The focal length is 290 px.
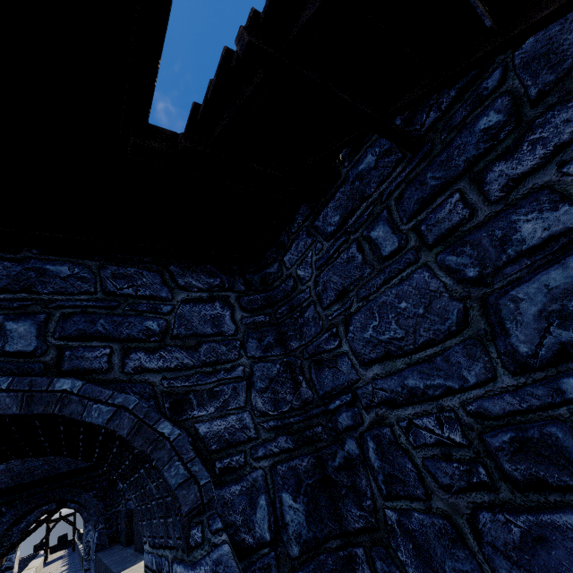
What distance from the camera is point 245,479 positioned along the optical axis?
9.39ft

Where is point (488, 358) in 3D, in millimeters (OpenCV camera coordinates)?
(1455, 519, 2064)

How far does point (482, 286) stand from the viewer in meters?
2.12

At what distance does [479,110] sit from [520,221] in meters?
0.93

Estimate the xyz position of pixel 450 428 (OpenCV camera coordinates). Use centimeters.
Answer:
(129, 111, 225)

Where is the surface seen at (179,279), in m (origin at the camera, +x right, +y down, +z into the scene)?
(-1.40, -0.09, 3.76)

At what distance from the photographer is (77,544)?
31656mm

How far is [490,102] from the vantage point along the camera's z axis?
2.12 meters

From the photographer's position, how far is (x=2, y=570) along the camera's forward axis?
1336 cm

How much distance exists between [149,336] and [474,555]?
133 inches

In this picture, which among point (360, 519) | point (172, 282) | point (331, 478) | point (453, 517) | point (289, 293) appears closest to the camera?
point (453, 517)

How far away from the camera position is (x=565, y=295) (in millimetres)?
1751

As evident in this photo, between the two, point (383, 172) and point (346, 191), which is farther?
point (346, 191)

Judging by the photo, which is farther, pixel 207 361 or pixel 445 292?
pixel 207 361

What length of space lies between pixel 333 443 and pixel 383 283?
6.19 feet

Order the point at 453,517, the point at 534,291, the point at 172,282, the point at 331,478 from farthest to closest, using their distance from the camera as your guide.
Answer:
the point at 172,282 > the point at 331,478 > the point at 453,517 > the point at 534,291

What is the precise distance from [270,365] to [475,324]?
7.82 ft

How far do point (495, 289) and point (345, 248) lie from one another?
59.6 inches

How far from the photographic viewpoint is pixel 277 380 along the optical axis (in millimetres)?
3637

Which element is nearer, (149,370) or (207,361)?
(149,370)

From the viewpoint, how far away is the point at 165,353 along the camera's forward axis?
3.14 meters

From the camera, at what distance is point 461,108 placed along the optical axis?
7.48 feet

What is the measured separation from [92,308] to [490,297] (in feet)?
11.9
